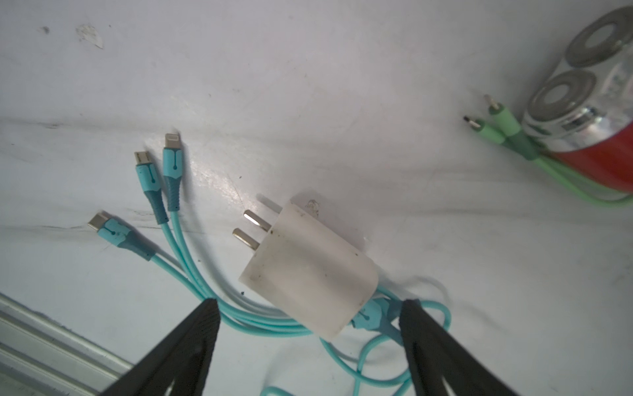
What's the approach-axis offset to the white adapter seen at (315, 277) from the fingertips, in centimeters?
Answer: 1.8 centimeters
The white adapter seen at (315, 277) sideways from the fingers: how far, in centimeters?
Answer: 0.2 centimeters right
